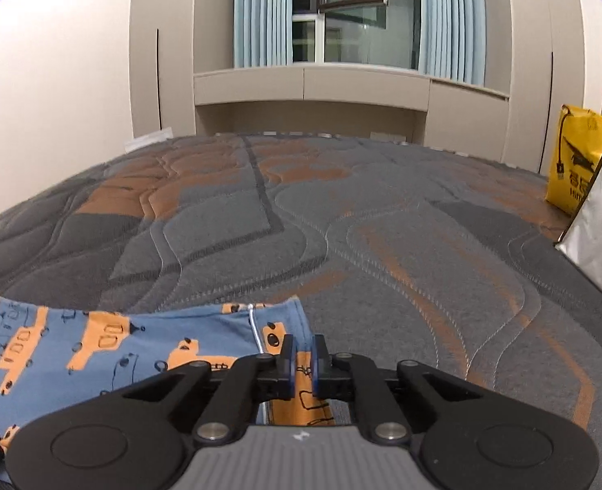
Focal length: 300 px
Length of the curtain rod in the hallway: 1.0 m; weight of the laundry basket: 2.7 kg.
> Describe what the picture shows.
A black gripper points at a blue cloth with orange animal prints lying on a quilted mattress, with a yellow bag to the right and a window with blue curtains behind.
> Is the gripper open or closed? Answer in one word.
Closed
> Please estimate how far the mattress seen at (381, 232) lies from the point at (524, 126). [centimetres] No need to be exact. Answer in JSON.
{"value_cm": 159}
> What depth does the camera see the point at (531, 109) at? [centimetres] No need to be exact. Answer in JSON.
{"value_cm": 120}
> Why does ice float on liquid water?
Ice is less dense than liquid water.
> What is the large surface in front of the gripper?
A grey and brown quilted mattress
> I want to know how far the point at (51, 325) is from the bed seen at (340, 215). [centimetres] No need to be exact. Answer in JSON.
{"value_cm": 37}
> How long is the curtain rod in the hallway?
1.0 m
